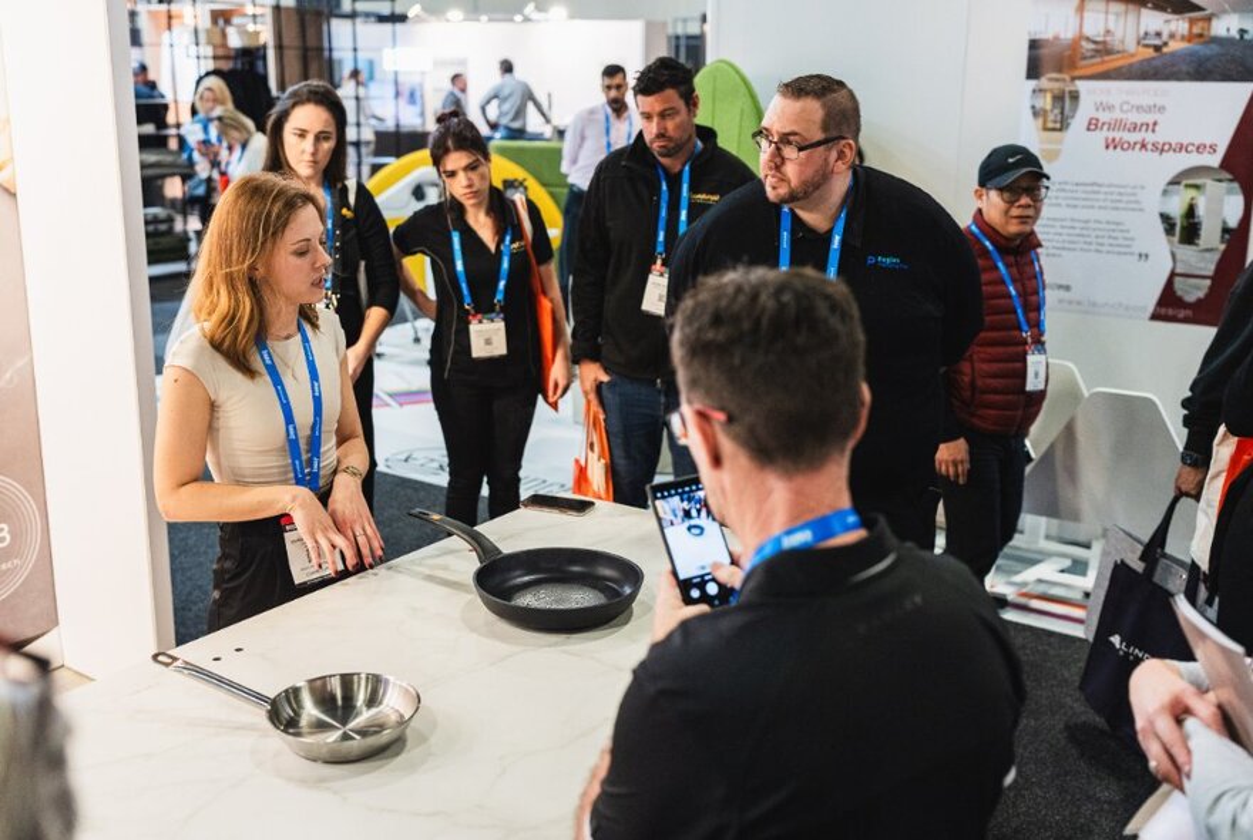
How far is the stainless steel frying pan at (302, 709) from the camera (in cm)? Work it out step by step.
Opposite edges: (157, 664), (417, 691)
Actual size ≈ 35.4 cm
Size in the image = √((417 − 157)² + (691 − 664)²) = 261 px
Focal length ≈ 1210 px
Depth = focal length × actual size ÷ size in the image = 1210 × 35.4 ÷ 261 = 164.1 cm
